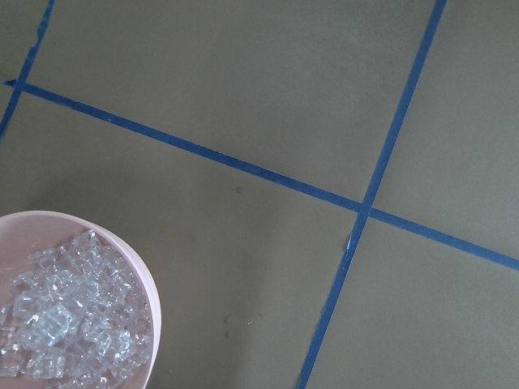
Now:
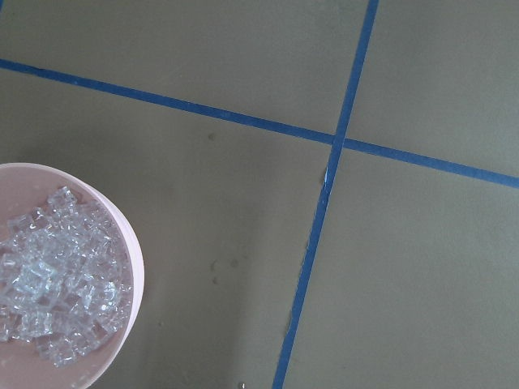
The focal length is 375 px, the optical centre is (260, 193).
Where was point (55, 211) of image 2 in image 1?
[79, 253]
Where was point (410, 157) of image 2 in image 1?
[434, 234]
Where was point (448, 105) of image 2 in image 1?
[477, 187]
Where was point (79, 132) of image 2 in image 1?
[108, 170]
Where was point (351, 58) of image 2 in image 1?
[386, 129]
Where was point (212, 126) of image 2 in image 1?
[240, 180]
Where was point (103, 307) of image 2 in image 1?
[116, 355]
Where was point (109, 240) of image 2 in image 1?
[128, 288]
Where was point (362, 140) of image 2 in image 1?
[389, 212]
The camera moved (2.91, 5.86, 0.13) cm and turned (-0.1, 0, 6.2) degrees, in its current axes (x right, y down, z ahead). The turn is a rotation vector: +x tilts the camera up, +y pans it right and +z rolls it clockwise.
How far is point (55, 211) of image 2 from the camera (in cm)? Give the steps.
Match in image 1: (79, 253)
Lens distortion: small
Corrected for the turn = (79, 253) rotated by (0.1, 0, -6.2) degrees = (87, 272)
Disparity in y = 272 - 211 = 61 px
Pixels from centre = 272 - 193 = 79 px
Depth = (focal length × move down - pixels from centre × move ahead) / disparity = (375 × 5.86 - 79 × 0.13) / 61 = (2197.5 - 10.27) / 61 = 2187.23 / 61 = 35.9 cm
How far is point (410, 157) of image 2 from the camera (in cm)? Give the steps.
Match in image 1: (434, 234)
Lens distortion: small
Corrected for the turn = (434, 234) rotated by (0.1, 0, -6.2) degrees = (437, 214)
Disparity in y = 214 - 157 = 57 px
Pixels from centre = 214 - 193 = 21 px
Depth = (focal length × move down - pixels from centre × move ahead) / disparity = (375 × 5.86 - 21 × 0.13) / 57 = (2197.5 - 2.73) / 57 = 2194.77 / 57 = 38.5 cm
